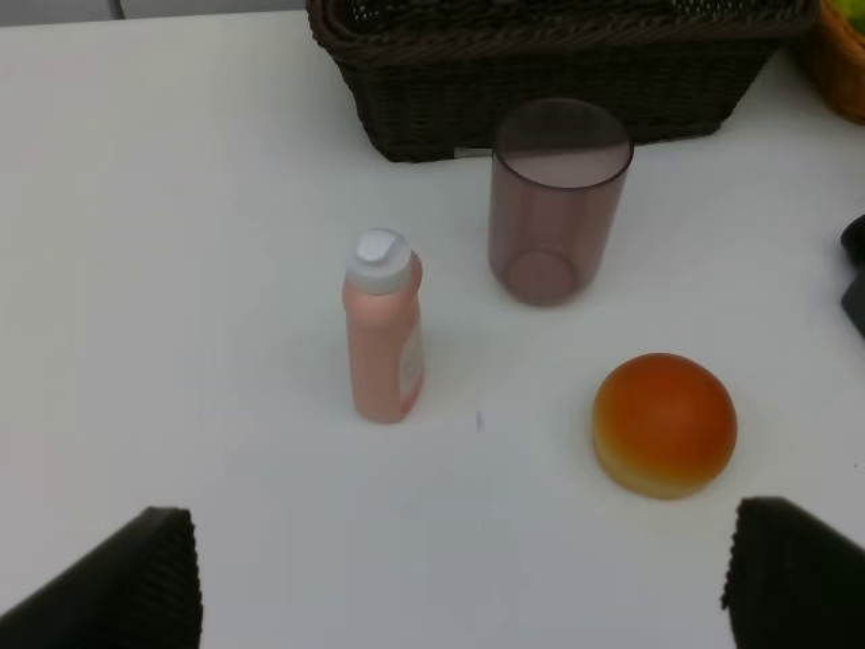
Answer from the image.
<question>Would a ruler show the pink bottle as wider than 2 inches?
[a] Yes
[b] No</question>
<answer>b</answer>
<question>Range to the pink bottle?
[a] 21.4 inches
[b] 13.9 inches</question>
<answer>b</answer>
